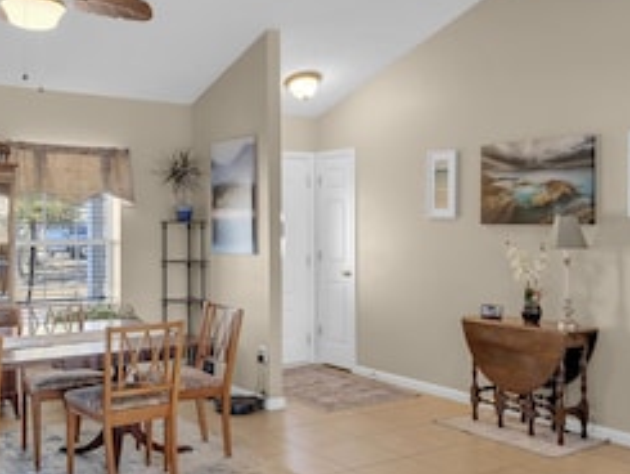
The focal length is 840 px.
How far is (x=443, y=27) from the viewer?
5.97m

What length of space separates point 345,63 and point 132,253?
2.22 meters

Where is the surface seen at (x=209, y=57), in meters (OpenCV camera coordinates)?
(-0.77, -1.31, 5.95)

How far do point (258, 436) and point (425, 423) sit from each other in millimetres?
1083

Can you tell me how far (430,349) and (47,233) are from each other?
2951mm

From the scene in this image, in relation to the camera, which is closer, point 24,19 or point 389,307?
point 24,19

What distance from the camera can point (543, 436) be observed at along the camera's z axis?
523 cm

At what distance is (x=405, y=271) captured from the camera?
6495 mm

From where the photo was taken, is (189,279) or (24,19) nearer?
(24,19)

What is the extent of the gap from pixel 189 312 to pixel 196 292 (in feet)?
0.56

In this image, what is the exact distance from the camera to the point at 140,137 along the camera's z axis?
6.49 m

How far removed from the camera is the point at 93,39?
5413 mm

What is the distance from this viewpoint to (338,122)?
706cm

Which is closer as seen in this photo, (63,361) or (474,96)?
(63,361)

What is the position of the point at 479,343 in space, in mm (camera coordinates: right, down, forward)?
(1002, 636, 5372)

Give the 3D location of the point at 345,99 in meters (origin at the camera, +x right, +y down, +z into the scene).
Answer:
(0.25, -1.16, 6.92)

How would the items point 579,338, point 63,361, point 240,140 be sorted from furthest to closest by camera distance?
point 240,140, point 579,338, point 63,361

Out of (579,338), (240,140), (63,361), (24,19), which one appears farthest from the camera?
(240,140)

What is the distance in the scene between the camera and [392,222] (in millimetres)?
6563

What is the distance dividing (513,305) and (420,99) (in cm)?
165

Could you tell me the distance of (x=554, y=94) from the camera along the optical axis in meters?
5.33

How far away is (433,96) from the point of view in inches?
241

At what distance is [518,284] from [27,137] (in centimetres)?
358
